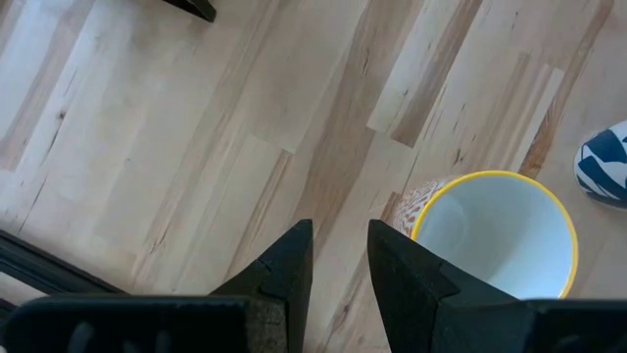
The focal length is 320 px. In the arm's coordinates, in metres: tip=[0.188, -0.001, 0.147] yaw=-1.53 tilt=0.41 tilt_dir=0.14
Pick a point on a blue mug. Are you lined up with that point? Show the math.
Blue mug: at (602, 153)
Spot straight below the gripper: (337, 212)
Error right in the image ≈ 0.194 m
Error up in the image ≈ 0.043 m
Image right, in the arm's axes = (cos(yaw), sin(yaw)) = (cos(-1.53), sin(-1.53)) = (0.041, -0.999)
Image up, in the arm's axes = (-sin(yaw), cos(yaw)) = (0.999, 0.041)
Move = error right × image right + error up × image up = 0.194 × (0.041, -0.999) + 0.043 × (0.999, 0.041) = (0.051, -0.192) m
New position = tip + move = (0.188, -0.001) + (0.051, -0.192) = (0.239, -0.193) m
Distance to move = √(0.051² + (-0.192)²) = 0.199 m
Lined up (within 0.02 m)? 0.199 ≥ 0.02, so no
